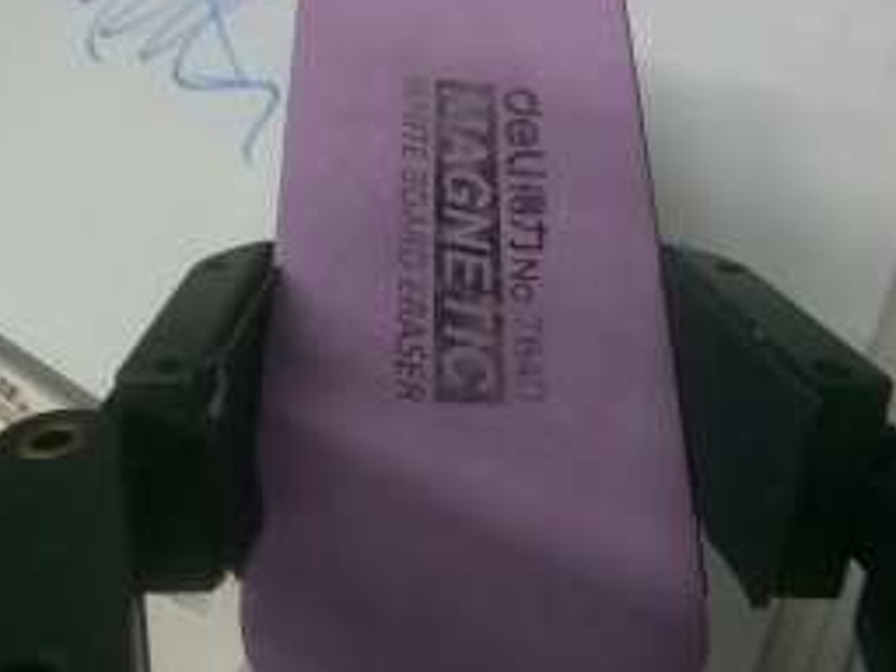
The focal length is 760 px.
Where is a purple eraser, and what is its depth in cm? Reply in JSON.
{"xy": [477, 544], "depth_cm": 7.8}
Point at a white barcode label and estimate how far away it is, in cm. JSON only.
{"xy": [8, 400], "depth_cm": 18.5}
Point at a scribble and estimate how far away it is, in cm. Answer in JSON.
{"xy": [169, 1], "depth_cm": 25.1}
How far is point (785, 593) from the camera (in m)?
0.072
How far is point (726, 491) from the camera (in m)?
0.078
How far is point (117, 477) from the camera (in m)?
0.061
